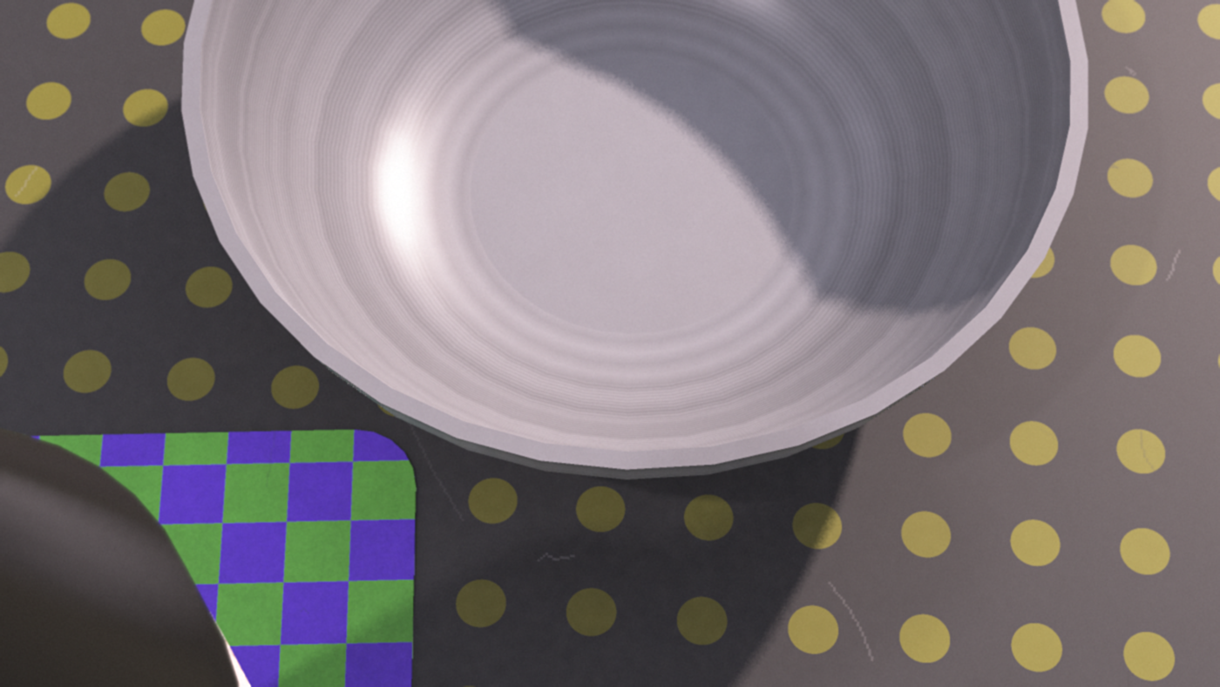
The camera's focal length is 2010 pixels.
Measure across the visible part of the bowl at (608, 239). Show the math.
True size ≈ 13.6 cm
Opposite edges: (219, 239), (1052, 239)
Apparent size = 1052 - 219 = 833 px
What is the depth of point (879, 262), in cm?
37.0
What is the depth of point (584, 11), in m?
0.402
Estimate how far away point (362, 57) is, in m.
0.384
